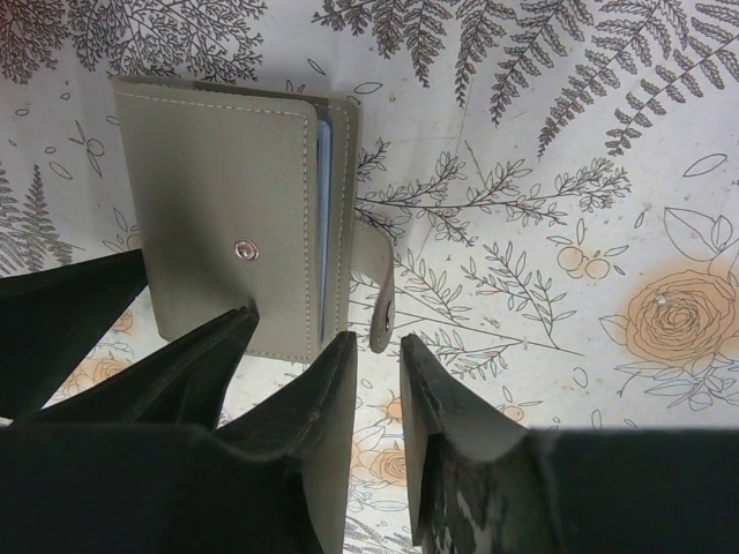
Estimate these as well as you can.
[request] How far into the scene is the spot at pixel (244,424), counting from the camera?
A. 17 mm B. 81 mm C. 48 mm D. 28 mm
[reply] B. 81 mm
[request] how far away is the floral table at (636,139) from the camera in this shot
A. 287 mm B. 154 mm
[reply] B. 154 mm
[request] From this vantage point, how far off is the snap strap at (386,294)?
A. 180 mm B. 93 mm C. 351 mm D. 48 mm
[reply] A. 180 mm
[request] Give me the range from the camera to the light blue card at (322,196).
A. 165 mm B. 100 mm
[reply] A. 165 mm
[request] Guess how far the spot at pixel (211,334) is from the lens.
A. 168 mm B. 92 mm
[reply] A. 168 mm
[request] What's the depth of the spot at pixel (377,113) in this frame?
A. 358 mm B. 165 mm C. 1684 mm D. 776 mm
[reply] B. 165 mm
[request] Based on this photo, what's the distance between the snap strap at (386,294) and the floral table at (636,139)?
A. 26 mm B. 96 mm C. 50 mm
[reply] B. 96 mm
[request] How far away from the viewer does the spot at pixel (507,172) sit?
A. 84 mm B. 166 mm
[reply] B. 166 mm
